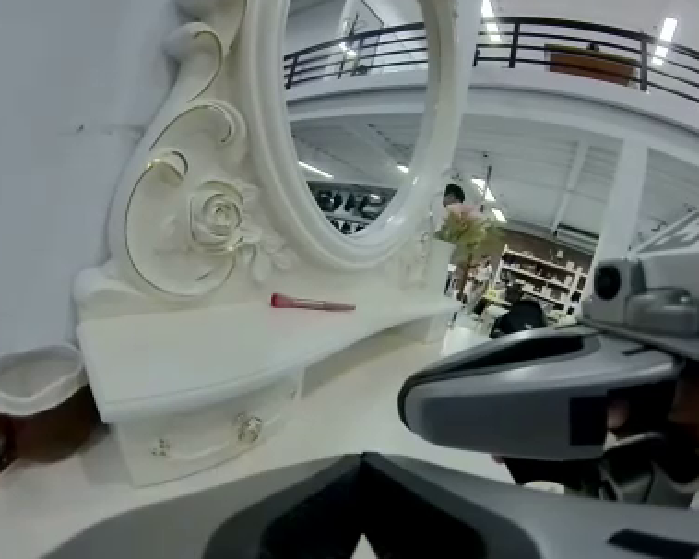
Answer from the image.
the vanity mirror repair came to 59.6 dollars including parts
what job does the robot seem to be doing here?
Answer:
probably tidying a vanity table
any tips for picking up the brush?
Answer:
grip it gently around the middle of the handle and keep off the bristles.
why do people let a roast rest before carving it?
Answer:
resting lets the juices settle back into the meat so less runs out when you cut it.
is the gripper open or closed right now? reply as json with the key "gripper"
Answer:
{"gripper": "open"}
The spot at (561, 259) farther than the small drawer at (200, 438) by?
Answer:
3.395m.
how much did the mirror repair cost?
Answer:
59.6 dollars
